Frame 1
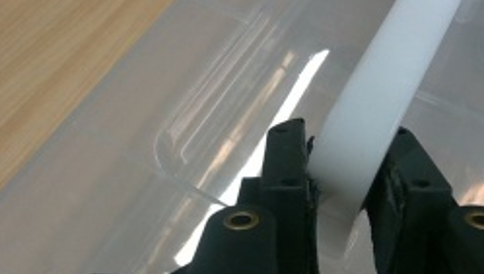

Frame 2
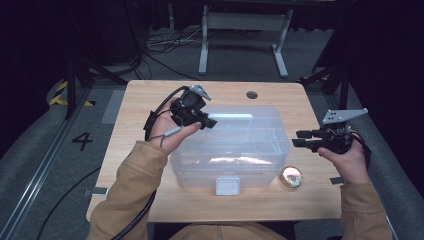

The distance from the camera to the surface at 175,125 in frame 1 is 346 mm.
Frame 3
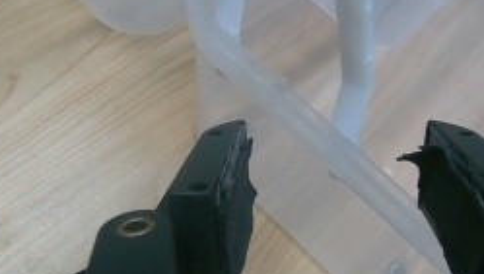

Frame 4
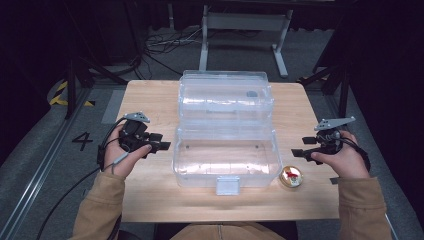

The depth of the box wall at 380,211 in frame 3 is 135 mm.
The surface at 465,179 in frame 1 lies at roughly 298 mm from the camera.
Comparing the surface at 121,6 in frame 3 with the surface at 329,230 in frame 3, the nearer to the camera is the surface at 329,230 in frame 3.
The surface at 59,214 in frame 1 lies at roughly 319 mm from the camera.
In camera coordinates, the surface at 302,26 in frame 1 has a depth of 386 mm.
